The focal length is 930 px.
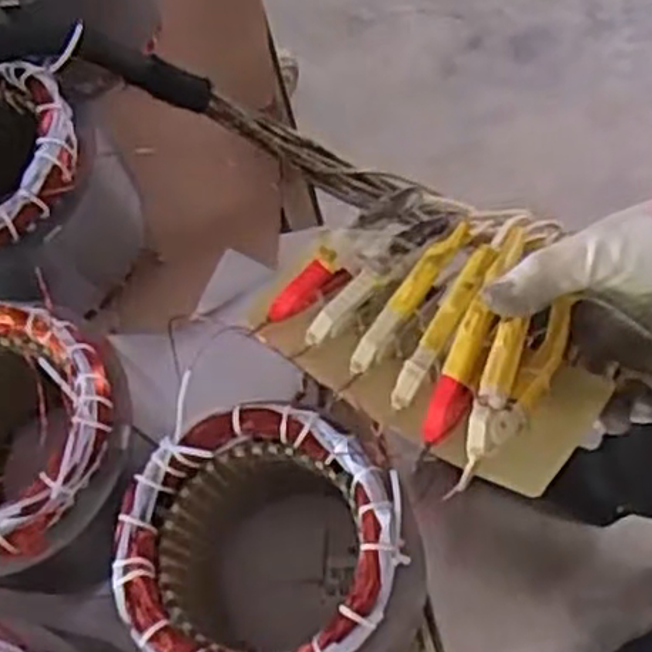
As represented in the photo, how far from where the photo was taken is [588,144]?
1737 millimetres

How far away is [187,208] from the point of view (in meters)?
0.713

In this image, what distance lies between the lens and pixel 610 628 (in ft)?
4.564

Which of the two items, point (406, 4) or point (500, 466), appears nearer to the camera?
point (500, 466)

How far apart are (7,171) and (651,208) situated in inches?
18.04

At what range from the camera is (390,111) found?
5.963 feet

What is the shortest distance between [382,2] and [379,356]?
1.595m

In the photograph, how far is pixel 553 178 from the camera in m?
1.743

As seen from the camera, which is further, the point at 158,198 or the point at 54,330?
the point at 158,198

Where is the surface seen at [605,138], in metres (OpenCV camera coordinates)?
(0.529, -0.354, 1.734)

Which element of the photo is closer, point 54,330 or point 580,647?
point 54,330

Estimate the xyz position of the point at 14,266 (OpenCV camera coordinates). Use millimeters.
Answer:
(-196, -38, 589)

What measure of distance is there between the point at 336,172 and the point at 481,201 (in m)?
1.132

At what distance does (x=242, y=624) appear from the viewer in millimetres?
602

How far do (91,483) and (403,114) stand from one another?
4.653 feet

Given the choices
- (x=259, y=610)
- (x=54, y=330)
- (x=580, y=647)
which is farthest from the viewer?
(x=580, y=647)

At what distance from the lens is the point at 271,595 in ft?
2.006

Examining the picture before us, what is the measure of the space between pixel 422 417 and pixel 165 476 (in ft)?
0.456

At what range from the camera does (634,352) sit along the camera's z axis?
18.58 inches

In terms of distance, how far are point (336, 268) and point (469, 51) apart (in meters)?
1.492

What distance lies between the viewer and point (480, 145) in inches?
69.88

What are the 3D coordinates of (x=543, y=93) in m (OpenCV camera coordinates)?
(0.423, -0.454, 1.785)

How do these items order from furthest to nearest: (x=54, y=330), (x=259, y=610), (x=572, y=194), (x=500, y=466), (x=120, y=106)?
1. (x=572, y=194)
2. (x=120, y=106)
3. (x=259, y=610)
4. (x=54, y=330)
5. (x=500, y=466)
